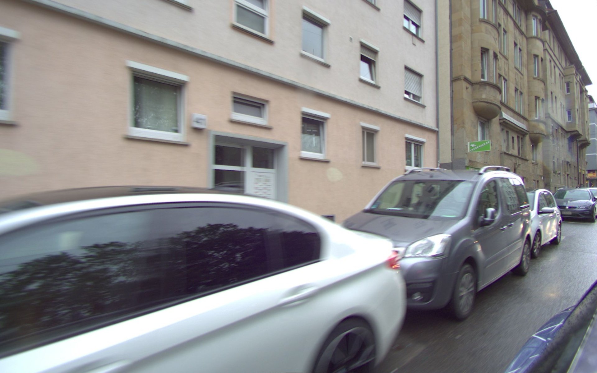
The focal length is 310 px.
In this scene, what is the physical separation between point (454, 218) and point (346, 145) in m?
6.08

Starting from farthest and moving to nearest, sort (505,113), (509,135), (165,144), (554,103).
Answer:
(554,103), (509,135), (505,113), (165,144)

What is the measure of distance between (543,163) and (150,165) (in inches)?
1267

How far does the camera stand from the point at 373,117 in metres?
10.6

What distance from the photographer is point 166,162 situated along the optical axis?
6007mm

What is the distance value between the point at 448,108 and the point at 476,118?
1.82 m

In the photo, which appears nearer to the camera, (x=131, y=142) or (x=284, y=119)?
(x=131, y=142)

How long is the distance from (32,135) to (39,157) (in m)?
0.33

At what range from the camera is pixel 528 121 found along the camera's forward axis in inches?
945

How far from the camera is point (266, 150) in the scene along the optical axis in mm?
8737

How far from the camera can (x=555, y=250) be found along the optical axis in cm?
725

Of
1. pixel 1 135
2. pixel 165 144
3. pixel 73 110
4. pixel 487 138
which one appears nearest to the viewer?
pixel 1 135

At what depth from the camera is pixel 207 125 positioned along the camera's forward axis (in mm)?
6613

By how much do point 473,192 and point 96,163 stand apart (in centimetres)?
589

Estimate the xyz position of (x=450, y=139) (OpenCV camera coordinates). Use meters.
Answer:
(8.25, -2.21, 16.32)

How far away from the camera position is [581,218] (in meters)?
14.2

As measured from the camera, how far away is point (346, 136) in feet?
31.5

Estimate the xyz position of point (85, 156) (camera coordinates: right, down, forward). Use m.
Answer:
(-3.50, -0.42, 5.16)

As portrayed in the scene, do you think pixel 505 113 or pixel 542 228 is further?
pixel 505 113

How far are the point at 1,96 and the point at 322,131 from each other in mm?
6955

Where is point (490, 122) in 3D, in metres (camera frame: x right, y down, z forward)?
(11.61, -3.44, 18.33)

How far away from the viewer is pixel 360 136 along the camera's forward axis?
33.5 feet

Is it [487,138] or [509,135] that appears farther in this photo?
[509,135]
